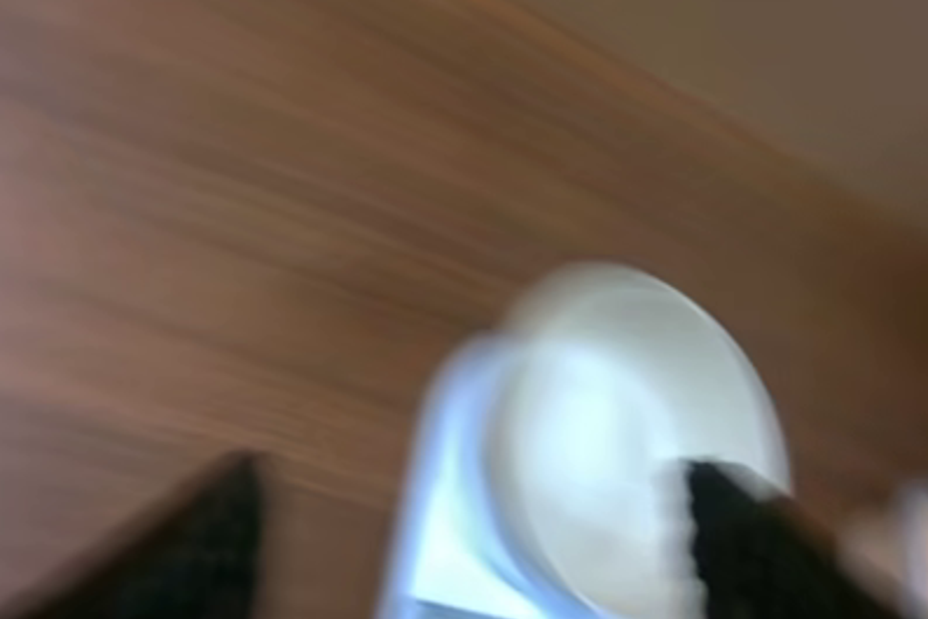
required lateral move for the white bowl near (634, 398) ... right
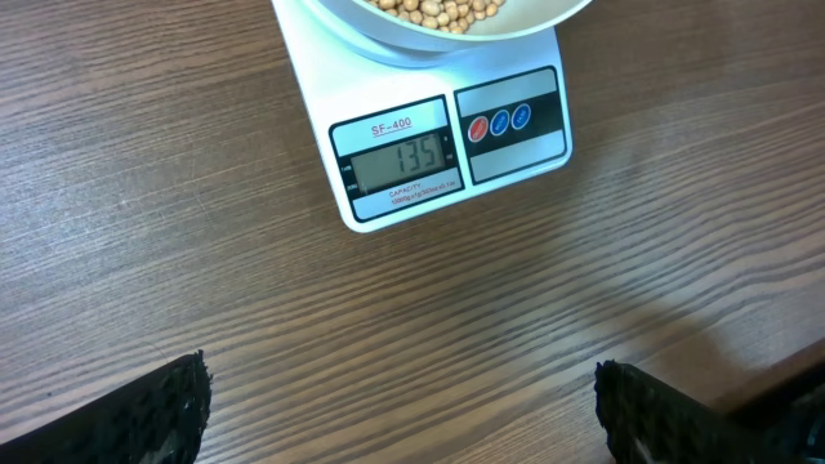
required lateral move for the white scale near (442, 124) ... right
